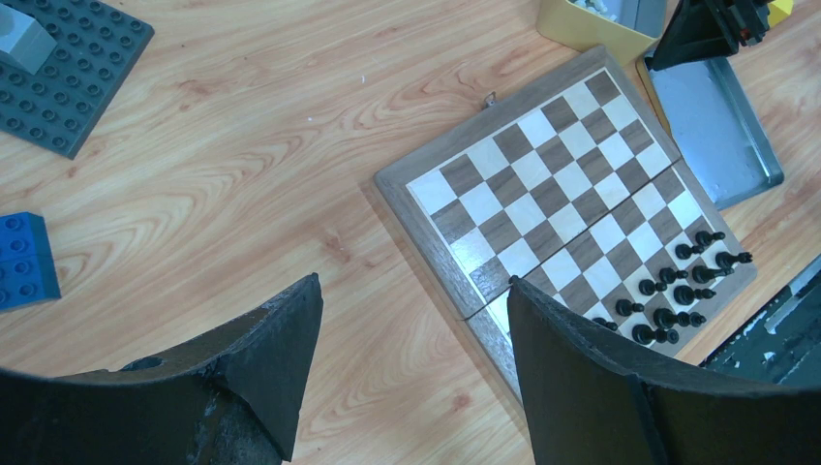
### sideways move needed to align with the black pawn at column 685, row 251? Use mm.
right by 259

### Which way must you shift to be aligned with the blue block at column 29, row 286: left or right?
left

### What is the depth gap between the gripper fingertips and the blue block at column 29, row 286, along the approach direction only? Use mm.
71

